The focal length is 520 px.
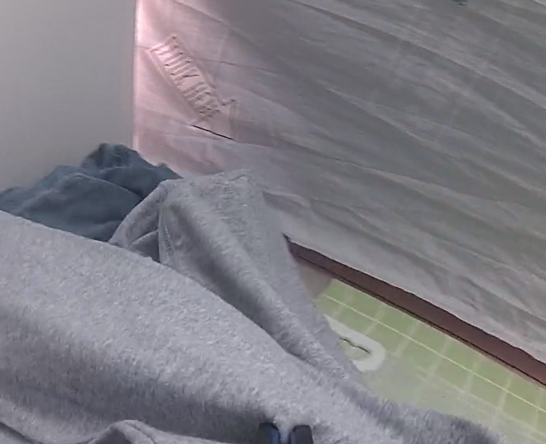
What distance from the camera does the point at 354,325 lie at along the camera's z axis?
21.59 inches

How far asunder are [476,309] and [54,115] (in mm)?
495

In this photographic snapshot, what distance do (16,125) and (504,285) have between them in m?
0.523

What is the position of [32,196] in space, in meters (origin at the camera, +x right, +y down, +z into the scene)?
(-0.240, -0.033, 0.479)

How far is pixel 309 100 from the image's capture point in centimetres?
54.1

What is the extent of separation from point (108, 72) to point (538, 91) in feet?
1.428

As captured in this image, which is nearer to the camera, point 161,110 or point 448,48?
point 448,48

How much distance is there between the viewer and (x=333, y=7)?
47.9 cm

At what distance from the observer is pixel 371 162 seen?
536mm

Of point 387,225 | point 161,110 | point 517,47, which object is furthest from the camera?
point 161,110

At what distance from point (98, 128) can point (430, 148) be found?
356mm

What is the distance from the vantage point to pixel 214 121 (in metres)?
0.608

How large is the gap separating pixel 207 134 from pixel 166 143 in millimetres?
59

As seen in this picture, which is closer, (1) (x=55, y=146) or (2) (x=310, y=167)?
(1) (x=55, y=146)

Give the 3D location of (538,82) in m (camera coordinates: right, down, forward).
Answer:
(0.231, -0.133, 0.404)

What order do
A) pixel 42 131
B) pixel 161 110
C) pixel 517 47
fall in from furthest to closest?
pixel 161 110 > pixel 42 131 > pixel 517 47

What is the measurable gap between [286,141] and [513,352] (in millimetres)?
345

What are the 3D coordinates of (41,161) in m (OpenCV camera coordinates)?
(-0.240, -0.070, 0.501)

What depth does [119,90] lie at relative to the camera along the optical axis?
0.561 meters

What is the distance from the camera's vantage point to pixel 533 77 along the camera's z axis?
0.406 m

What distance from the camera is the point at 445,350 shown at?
20.99 inches

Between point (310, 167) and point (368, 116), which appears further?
point (310, 167)

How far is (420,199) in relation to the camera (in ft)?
1.714
